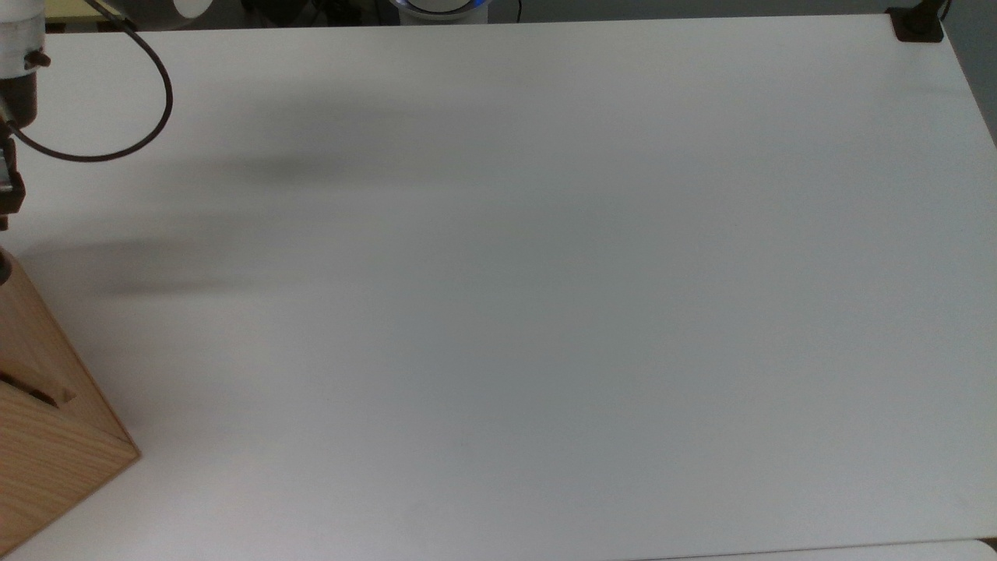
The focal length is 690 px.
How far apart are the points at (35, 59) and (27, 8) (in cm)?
4.2
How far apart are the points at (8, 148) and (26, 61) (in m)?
0.08
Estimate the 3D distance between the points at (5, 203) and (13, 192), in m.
0.03
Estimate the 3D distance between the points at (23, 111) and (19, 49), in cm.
6.3
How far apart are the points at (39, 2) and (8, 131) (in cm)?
11.1
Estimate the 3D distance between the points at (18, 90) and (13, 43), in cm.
4.8
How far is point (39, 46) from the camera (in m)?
0.55
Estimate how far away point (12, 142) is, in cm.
60.4
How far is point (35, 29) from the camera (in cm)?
53.9
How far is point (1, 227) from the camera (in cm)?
65.0
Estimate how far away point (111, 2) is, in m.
0.55
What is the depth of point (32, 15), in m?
0.53
